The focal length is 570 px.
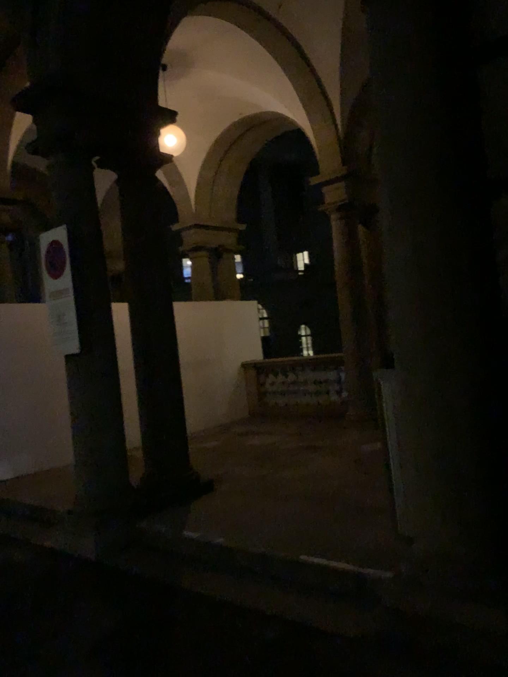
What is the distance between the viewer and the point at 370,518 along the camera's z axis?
3.88 metres

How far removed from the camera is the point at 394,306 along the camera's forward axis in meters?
2.63

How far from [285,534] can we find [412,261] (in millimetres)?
2116

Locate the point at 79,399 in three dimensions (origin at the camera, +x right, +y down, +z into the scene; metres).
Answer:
(-1.38, 0.54, 4.51)

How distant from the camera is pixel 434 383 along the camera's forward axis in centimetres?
256

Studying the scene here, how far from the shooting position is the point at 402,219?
260 centimetres

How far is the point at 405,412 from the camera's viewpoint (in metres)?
2.66

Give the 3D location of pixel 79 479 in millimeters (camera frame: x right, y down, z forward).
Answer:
(-1376, 1171, 4488)

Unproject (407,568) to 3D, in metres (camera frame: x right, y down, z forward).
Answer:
(0.72, 1.11, 2.63)

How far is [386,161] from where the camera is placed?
2676mm

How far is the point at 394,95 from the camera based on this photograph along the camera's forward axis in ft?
8.56

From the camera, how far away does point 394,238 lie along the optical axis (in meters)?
2.62

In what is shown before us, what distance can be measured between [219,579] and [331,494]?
4.17 feet

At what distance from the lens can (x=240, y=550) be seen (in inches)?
147
